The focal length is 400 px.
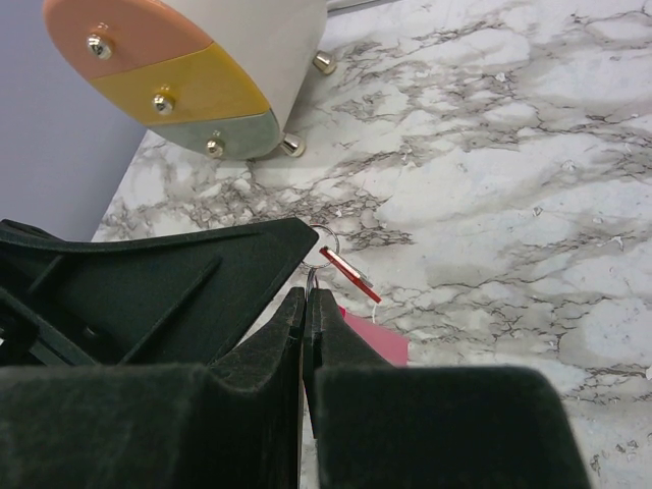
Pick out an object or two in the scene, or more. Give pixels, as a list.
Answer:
- bright-pink strip [382, 338]

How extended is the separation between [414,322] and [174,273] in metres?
0.235

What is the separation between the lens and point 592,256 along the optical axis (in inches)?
11.29

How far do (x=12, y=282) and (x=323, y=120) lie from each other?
40.7cm

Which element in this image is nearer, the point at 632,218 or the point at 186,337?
the point at 186,337

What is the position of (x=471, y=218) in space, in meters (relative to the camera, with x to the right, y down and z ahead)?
(0.123, -0.024, 0.344)

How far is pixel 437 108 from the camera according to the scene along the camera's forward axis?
410mm

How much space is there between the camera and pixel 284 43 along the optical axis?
0.397 m

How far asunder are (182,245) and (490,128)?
0.321 m

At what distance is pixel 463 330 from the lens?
1.020 ft

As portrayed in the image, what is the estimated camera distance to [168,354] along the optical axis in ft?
0.446

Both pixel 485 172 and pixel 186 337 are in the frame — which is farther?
pixel 485 172

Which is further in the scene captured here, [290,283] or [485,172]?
[290,283]

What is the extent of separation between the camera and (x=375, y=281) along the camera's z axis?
1.202 ft

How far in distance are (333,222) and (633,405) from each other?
0.919 feet

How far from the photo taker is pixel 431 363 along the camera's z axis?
1.028 feet

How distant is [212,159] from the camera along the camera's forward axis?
573 mm

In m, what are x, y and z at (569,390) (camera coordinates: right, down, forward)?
(0.160, 0.095, 0.262)
